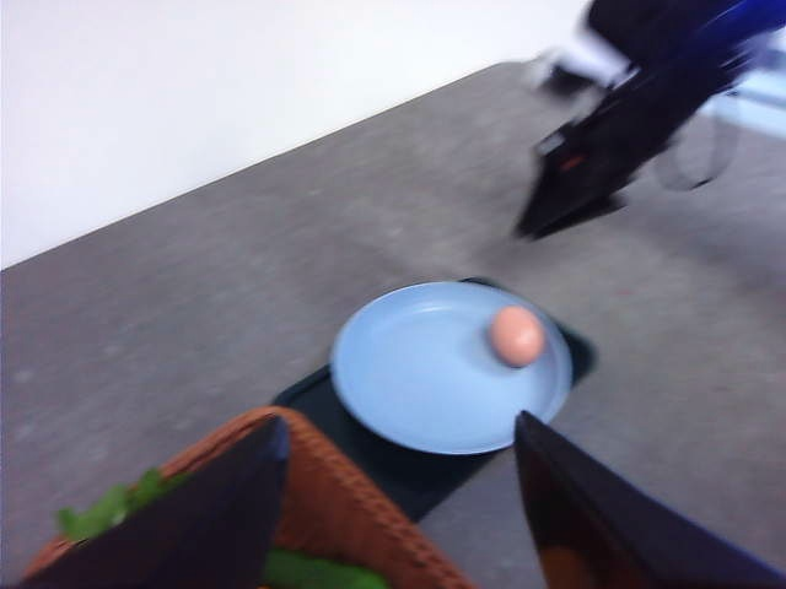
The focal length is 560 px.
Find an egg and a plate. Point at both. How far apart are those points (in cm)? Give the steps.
Egg: pixel (518, 335), depth ~ 50.5 cm
Plate: pixel (418, 374), depth ~ 50.7 cm
Difference across the image ~ 9.8 cm
Depth difference = 50.7 - 50.5 = 0.2 cm
Total distance = sqrt(difference across the image**2 + depth difference**2) = sqrt(9.8**2 + 0.2**2) = 9.8 cm
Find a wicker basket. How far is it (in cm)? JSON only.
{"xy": [328, 492], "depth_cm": 38.2}
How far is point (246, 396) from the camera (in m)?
0.51
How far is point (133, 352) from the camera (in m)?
0.56
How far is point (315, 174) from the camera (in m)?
0.81
